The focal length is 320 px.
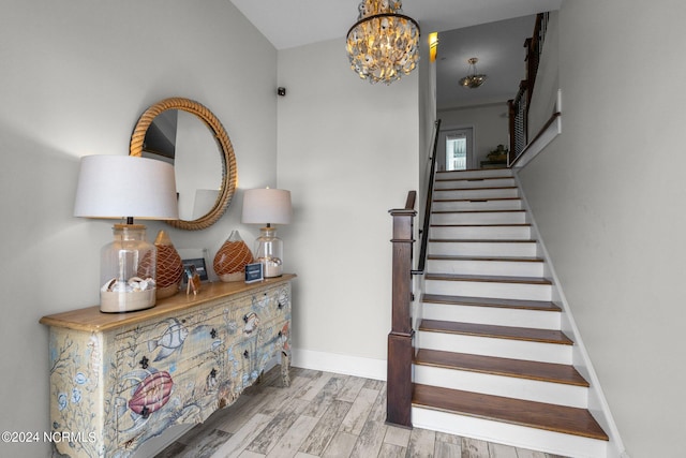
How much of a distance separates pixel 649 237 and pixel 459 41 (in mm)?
5007

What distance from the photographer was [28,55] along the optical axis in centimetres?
128

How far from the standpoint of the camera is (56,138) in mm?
1366

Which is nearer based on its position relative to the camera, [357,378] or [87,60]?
[87,60]

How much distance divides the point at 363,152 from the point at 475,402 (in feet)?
6.69

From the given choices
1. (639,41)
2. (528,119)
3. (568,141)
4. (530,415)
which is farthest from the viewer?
(528,119)

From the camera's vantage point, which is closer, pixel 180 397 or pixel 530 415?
pixel 180 397

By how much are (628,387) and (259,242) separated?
2.31 meters

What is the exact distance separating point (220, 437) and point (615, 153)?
8.89 ft

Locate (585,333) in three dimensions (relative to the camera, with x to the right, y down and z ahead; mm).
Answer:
(1548, 663, 2031)

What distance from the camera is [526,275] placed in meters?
2.92

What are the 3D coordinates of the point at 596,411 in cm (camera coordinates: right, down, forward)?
(145, 104, 183)

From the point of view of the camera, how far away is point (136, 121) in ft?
5.64

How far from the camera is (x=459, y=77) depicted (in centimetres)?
655

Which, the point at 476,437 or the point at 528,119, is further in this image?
the point at 528,119

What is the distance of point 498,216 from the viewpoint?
12.0 ft

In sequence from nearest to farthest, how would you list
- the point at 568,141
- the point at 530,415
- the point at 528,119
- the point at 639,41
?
the point at 639,41
the point at 530,415
the point at 568,141
the point at 528,119

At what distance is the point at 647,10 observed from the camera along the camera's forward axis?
4.44ft

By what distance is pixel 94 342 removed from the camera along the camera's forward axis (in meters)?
1.19

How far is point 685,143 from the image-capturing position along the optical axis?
44.2 inches

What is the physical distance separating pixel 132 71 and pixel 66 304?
1206 millimetres

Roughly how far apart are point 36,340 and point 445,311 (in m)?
2.48

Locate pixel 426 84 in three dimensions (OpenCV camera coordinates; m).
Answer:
(0.89, -1.55, 3.41)
